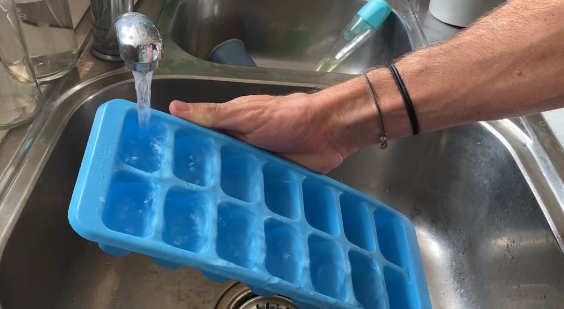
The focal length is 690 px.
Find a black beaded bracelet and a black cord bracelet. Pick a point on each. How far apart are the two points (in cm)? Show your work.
Black beaded bracelet: pixel (405, 99), depth ≈ 55.7 cm
Black cord bracelet: pixel (379, 113), depth ≈ 57.2 cm
Gap across the image ≈ 2.2 cm
Depth gap = 57.2 - 55.7 = 1.5 cm
Total distance = sqrt(gap across the image^2 + depth gap^2) = sqrt(2.2^2 + 1.5^2) = 2.7 cm
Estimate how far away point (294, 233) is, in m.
0.52
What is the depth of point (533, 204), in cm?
57.2
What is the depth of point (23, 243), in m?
0.51
